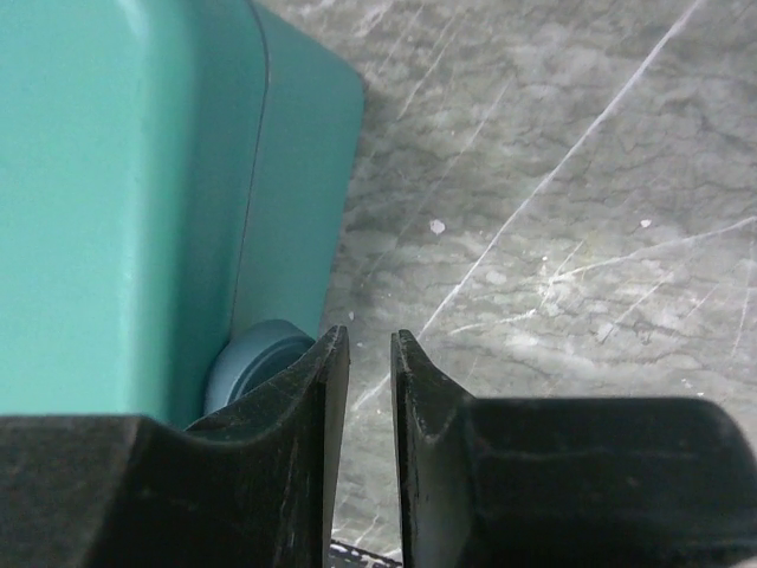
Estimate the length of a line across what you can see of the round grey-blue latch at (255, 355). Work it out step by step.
Actual size: about 2.8 cm
Opposite edges: (206, 389), (297, 328)
Size in the image = sqrt((297 - 206)^2 + (389 - 328)^2) = 110 px
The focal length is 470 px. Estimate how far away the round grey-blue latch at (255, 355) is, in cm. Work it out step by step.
Depth = focal length * actual size / size in the image = 470 * 2.8 / 110 = 12.0 cm
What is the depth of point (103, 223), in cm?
9.1
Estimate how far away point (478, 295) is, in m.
0.241
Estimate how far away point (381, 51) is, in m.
0.215
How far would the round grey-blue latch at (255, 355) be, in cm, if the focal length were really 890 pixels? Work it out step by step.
Depth = focal length * actual size / size in the image = 890 * 2.8 / 110 = 22.7 cm
